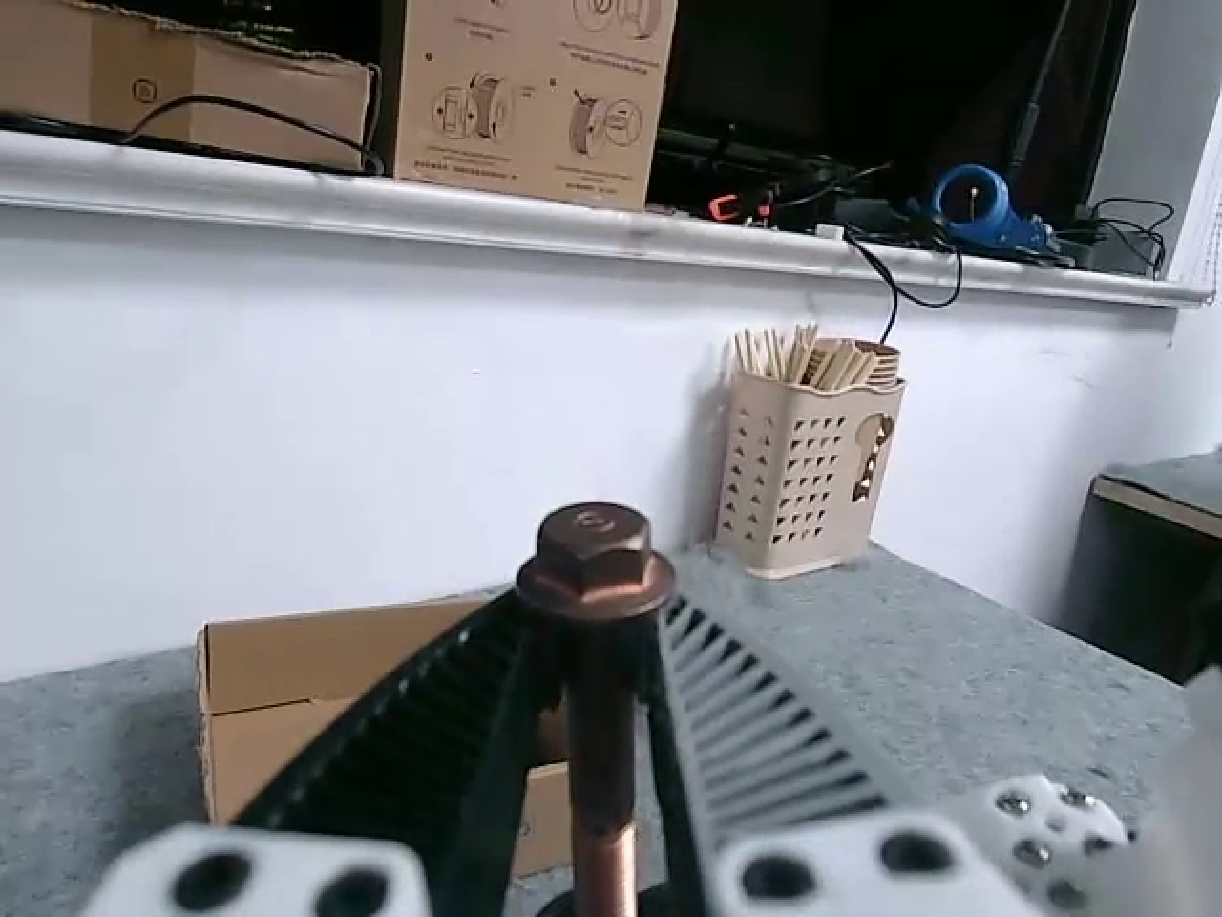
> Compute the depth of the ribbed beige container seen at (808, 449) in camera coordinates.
0.625 metres
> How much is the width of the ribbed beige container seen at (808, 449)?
0.121 metres
